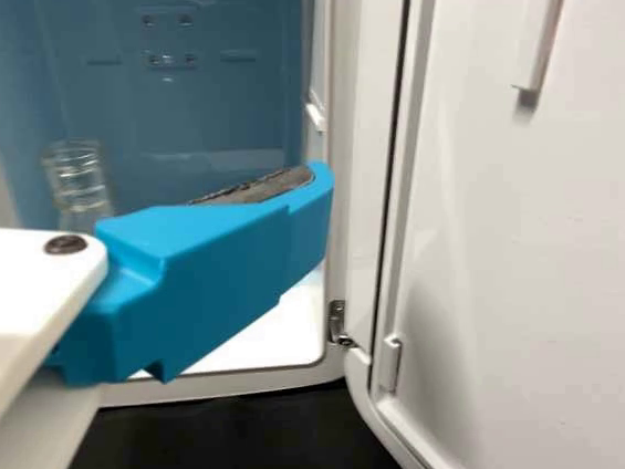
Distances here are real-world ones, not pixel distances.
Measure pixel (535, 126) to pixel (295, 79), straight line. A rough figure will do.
~30 centimetres
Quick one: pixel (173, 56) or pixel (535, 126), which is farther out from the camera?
pixel (173, 56)
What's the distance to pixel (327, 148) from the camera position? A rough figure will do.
~26 centimetres
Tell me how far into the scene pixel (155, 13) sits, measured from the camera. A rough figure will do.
~39 centimetres
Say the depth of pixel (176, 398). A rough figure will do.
~33 centimetres
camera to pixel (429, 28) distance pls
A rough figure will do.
~19 centimetres
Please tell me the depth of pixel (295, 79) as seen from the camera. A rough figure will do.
~43 centimetres
